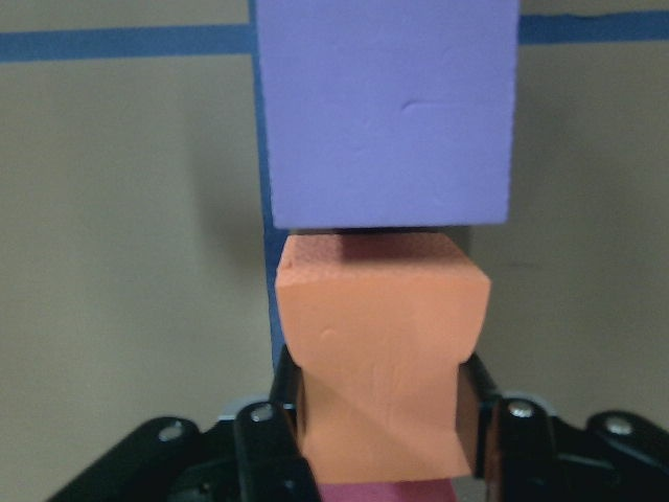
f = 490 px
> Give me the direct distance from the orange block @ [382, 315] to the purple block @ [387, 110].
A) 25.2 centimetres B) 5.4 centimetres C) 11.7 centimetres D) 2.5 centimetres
B
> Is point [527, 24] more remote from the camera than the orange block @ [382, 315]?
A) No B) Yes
B
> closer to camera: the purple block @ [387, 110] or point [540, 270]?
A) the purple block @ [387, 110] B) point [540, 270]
A
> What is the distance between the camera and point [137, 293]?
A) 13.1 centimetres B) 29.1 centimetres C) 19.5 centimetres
C
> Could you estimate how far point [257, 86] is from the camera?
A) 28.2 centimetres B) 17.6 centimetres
B
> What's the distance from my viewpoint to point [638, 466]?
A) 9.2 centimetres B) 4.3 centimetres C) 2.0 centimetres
A
